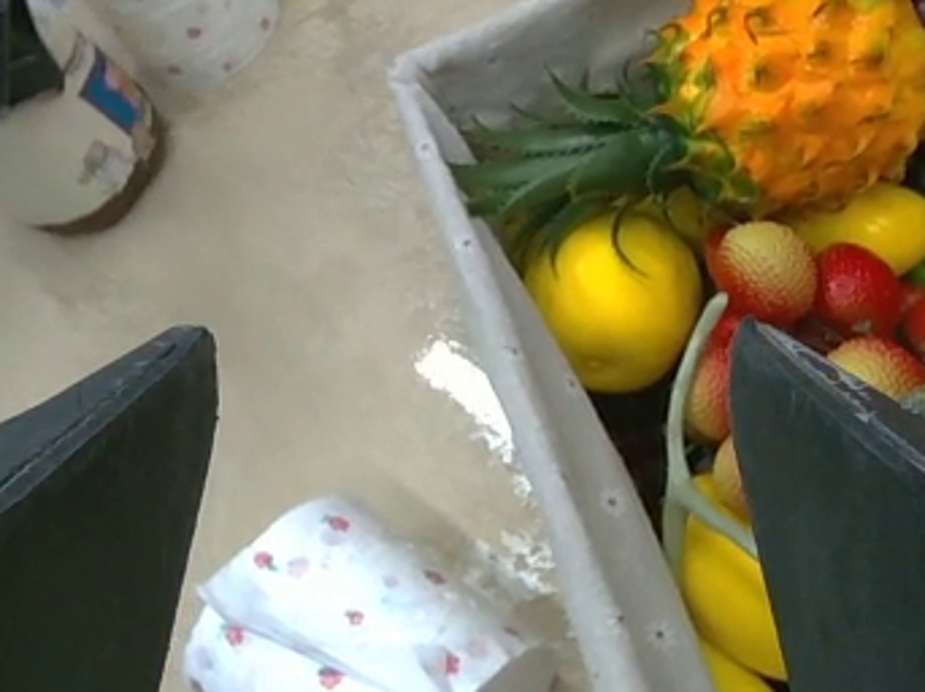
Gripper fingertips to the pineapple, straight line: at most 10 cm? no
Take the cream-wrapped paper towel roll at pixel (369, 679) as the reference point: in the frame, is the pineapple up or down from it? up
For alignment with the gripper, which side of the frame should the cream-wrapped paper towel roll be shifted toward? right
